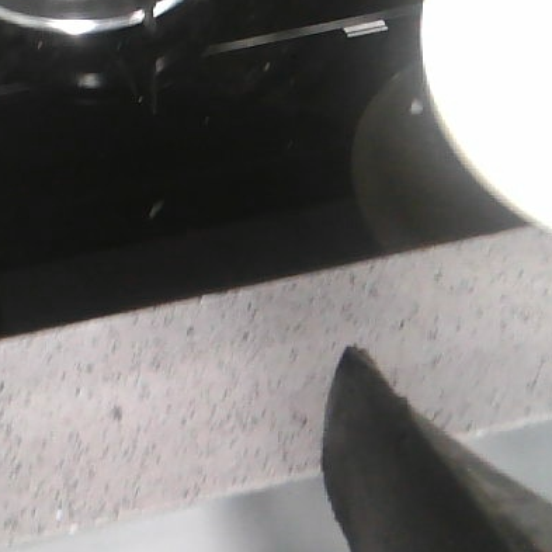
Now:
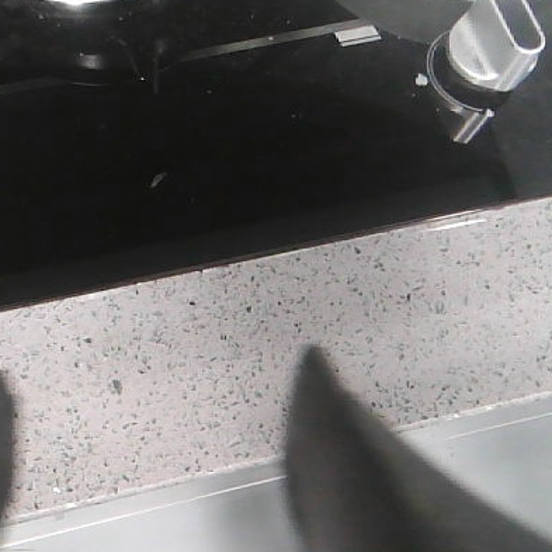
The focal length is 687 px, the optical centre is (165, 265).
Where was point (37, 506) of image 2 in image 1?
[41, 529]
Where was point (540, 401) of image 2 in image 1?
[529, 426]
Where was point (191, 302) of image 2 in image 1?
[190, 328]
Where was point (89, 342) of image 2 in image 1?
[90, 368]
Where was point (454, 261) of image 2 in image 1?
[447, 288]
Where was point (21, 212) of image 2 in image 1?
[23, 240]
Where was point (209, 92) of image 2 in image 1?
[207, 117]
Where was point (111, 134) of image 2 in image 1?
[111, 160]
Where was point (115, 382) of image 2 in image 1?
[116, 408]
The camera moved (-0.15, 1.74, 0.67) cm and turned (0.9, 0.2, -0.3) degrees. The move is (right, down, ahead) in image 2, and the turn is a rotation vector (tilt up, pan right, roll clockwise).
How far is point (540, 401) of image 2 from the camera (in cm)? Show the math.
In image 1: (529, 426)
Lens distortion: small
Corrected for the turn = (529, 426) rotated by (-0.9, -0.2, 0.3) degrees = (526, 439)
Shift in y = 439 − 401 = 38 px
Pixels from centre = 439 − 265 = 174 px
Depth = (focal length × move down − pixels from centre × move ahead) / shift = (687 × 1.74 − 174 × 0.67) / 38 = (1195.38 − 116.58) / 38 = 1078.8 / 38 = 28.4 cm
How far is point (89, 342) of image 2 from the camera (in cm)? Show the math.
In image 1: (90, 368)
Lens distortion: small
Corrected for the turn = (90, 368) rotated by (-0.9, -0.2, 0.3) degrees = (87, 379)
Shift in y = 379 − 342 = 37 px
Pixels from centre = 379 − 265 = 114 px
Depth = (focal length × move down − pixels from centre × move ahead) / shift = (687 × 1.74 − 114 × 0.67) / 37 = (1195.38 − 76.38) / 37 = 1119 / 37 = 30.2 cm
